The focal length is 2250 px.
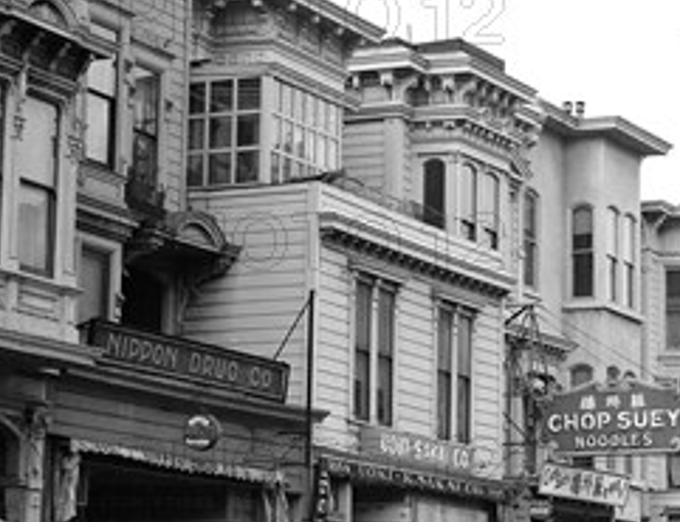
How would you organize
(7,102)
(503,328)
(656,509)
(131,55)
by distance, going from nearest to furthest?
(7,102) → (131,55) → (503,328) → (656,509)

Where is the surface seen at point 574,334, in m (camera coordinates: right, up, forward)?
(5.61, -1.76, 53.85)

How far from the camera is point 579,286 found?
53964 mm

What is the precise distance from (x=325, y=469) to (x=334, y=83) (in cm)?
865

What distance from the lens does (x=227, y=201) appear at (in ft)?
134

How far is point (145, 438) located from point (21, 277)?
515 centimetres

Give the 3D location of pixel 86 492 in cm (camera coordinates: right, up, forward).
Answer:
(-374, -341, 3340)

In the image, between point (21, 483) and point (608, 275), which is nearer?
point (21, 483)

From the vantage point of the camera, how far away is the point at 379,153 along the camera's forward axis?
157 feet

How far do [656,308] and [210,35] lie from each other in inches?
825

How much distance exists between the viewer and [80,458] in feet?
107

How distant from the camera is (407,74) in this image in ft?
157

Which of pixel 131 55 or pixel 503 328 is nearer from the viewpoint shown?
pixel 131 55

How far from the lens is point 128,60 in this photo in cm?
3803

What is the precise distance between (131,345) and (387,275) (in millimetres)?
9363

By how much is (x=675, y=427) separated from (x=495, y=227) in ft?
25.3

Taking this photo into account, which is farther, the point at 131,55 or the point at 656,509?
the point at 656,509

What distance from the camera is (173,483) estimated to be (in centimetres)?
3698

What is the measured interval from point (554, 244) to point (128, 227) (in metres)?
18.8

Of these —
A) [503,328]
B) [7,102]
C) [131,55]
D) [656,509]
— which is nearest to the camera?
[7,102]

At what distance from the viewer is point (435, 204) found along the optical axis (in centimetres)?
4789

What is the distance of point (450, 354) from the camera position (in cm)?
4499

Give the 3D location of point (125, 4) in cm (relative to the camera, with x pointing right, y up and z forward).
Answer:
(-363, 434, 3800)
